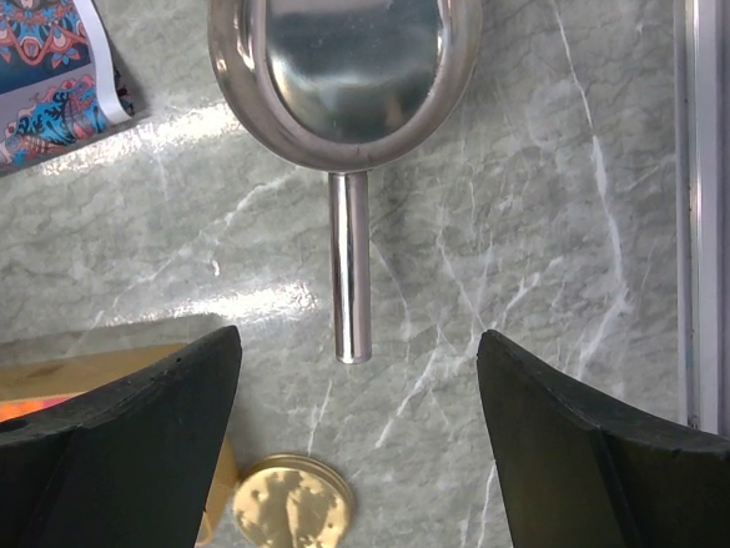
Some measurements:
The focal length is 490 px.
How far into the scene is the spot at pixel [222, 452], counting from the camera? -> 32.8 cm
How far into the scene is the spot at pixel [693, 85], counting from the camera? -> 24.0 cm
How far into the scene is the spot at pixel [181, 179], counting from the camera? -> 27.8 cm
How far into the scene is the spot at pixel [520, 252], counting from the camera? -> 27.4 cm
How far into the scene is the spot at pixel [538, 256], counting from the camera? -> 27.4 cm
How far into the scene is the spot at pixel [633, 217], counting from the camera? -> 26.3 cm
